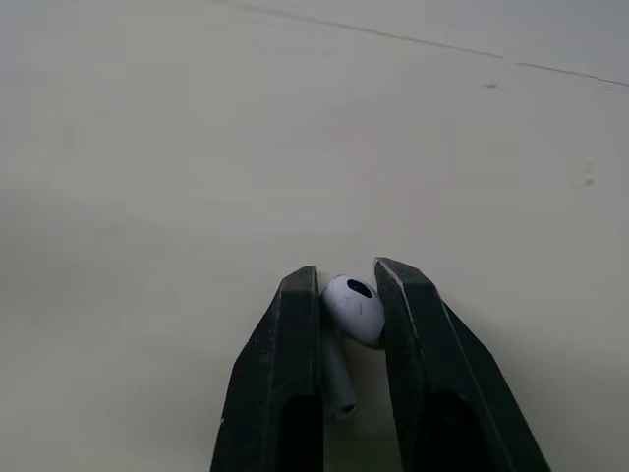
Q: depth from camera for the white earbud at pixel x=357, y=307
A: 0.082 meters or so.
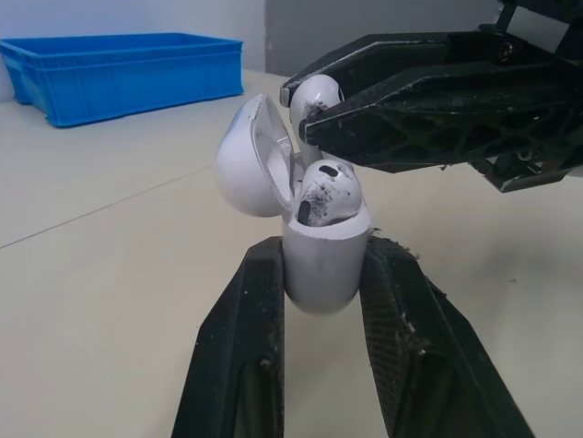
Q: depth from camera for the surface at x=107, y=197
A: 0.295 meters or so.
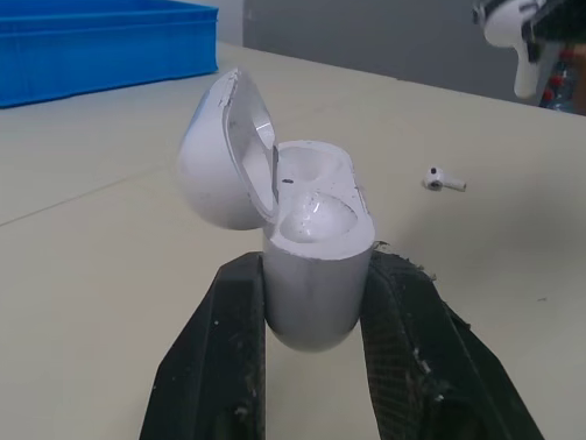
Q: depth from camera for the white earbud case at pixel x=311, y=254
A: 0.077 meters or so.
